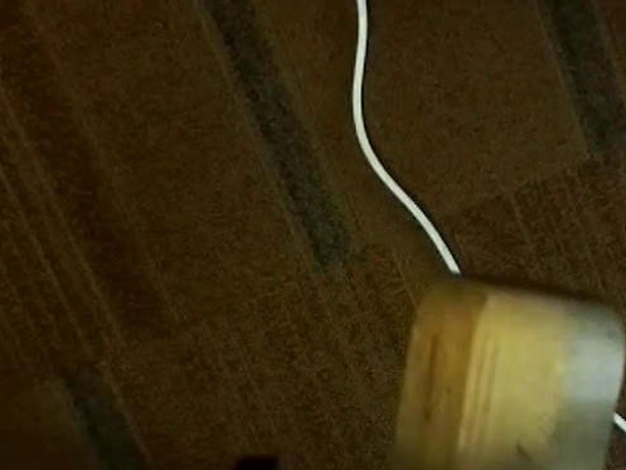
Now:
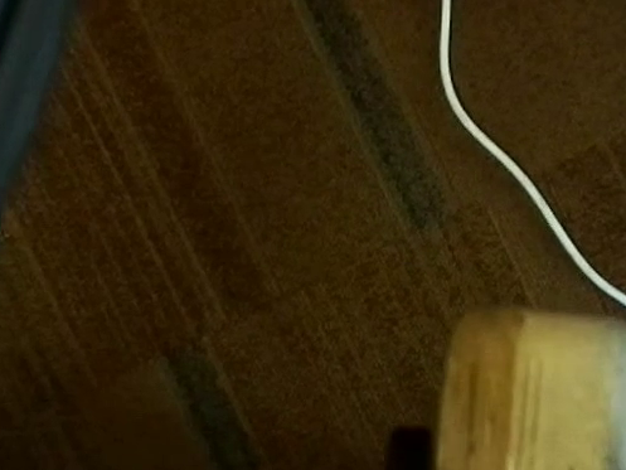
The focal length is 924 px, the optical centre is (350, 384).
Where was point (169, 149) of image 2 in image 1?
[67, 167]
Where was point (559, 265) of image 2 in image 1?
hidden
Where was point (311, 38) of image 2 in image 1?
[221, 61]
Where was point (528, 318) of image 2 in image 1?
moved
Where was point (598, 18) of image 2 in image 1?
[514, 64]
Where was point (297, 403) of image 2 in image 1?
[195, 430]
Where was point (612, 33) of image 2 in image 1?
[527, 81]
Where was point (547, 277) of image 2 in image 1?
hidden
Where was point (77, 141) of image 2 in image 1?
out of view
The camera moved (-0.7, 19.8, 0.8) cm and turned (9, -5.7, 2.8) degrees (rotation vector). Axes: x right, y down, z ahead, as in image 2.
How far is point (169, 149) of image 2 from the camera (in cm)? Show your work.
Same point in image 1: (67, 167)
Lens distortion: small
With the camera's turn undone = (67, 167) rotated by (-9, 5.7, -2.8) degrees = (164, 331)
Disparity in y = 331 - 149 = 182 px
Pixels from centre = 331 - 384 = -53 px
Depth = (focal length * move down - pixels from centre * move ahead) / disparity = (924 * 19.8 - (-53) * 0.8) / 182 = (18295.2 - (-42.4)) / 182 = 18337.6 / 182 = 100.8 cm
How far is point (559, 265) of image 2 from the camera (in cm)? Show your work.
Same point in image 1: hidden, so can't triangulate
Depth ≈ 99.8 cm
